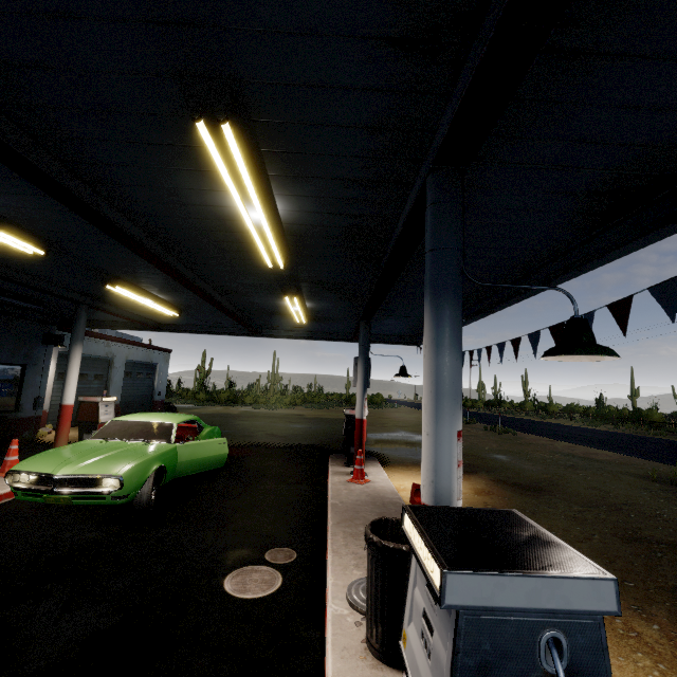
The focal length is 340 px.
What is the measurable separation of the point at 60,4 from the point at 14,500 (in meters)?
7.79

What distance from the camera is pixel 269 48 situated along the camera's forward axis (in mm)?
1983

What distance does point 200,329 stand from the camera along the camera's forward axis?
491 inches

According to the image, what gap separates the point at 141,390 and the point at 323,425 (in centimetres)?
1114

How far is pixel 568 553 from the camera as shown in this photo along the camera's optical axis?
139cm

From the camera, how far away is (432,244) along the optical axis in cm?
261

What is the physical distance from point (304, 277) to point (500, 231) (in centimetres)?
338

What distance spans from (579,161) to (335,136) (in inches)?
79.4

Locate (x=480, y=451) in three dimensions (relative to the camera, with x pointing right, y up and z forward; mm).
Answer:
(5595, -4431, 13312)

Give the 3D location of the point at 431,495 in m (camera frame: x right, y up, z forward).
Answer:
(0.64, -1.09, 2.34)

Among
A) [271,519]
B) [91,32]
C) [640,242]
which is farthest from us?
[271,519]

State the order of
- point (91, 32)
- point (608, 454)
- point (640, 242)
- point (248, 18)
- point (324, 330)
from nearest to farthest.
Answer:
point (248, 18) → point (91, 32) → point (640, 242) → point (324, 330) → point (608, 454)

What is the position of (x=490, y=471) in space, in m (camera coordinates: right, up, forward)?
(4.44, -3.88, 9.90)

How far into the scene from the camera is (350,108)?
7.82ft

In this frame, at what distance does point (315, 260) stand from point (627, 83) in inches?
154

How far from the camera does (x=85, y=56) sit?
6.88ft

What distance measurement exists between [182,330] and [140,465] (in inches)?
296

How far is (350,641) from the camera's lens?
2.91 m

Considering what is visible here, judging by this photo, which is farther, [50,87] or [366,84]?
[50,87]

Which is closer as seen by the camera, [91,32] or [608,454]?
[91,32]

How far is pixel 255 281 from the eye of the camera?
6.66 meters

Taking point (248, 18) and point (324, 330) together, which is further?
point (324, 330)

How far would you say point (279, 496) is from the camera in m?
7.12
